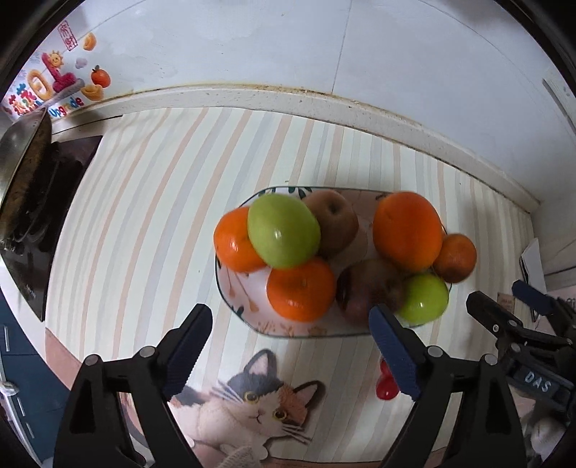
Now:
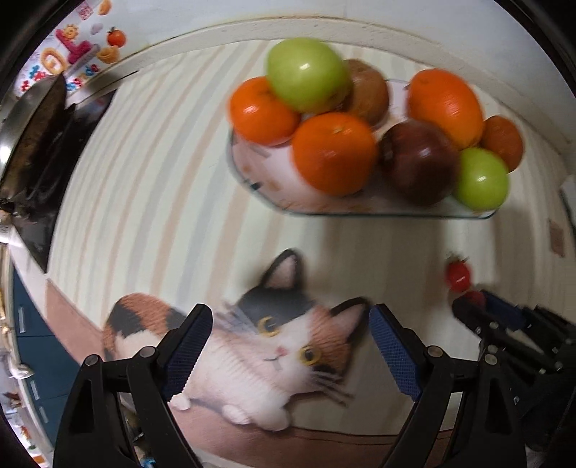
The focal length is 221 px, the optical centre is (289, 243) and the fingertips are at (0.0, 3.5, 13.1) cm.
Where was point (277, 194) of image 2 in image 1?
[255, 317]
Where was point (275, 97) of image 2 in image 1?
[254, 249]
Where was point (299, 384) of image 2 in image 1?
[274, 431]
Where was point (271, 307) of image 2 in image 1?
[252, 385]
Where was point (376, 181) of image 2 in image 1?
[333, 308]
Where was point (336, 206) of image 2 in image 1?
[299, 329]
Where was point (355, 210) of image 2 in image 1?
[313, 332]
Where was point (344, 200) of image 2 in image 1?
[305, 323]
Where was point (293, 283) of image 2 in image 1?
[267, 372]
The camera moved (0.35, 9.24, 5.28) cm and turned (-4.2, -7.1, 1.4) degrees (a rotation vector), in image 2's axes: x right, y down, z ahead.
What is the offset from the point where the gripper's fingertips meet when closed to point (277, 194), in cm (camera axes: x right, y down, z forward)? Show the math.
Match in image 1: (255, 317)
Lens distortion: small
With the camera's turn undone = (255, 317) rotated by (4.2, 7.1, -1.4) degrees = (285, 299)
Parallax in y = 299 - 194 = 105 px
Pixels from centre = 299 - 243 = 56 px
Depth = (focal length * move down - pixels from centre * move ahead) / parallax = (221 * 9.24 - 56 * 5.28) / 105 = (2042.04 - 295.68) / 105 = 1746.36 / 105 = 16.6 cm
Right of the camera = (x - centre x) * depth / focal length = (277 - 289) * 16.6 / 221 = -0.9 cm
Down from the camera = (y - centre y) * depth / focal length = (194 - 243) * 16.6 / 221 = -3.7 cm
Offset = (right, down, depth) - fingertips = (-0.9, -3.7, 16.6) - (0.0, 3.5, 13.1) = (-0.9, -7.2, 3.5) cm
Between the fingers? no
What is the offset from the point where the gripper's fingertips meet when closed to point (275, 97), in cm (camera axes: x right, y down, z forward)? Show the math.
Match in image 1: (254, 249)
Lens distortion: too large to triangulate
Estimated depth ~ 13.8 cm
Right of the camera ~ -1.0 cm
Down from the camera ~ -10.9 cm
Offset = (right, down, depth) - fingertips = (-1.0, -10.9, 13.8) - (0.0, 3.5, 13.1) = (-1.0, -14.4, 0.7) cm
Between the fingers? no
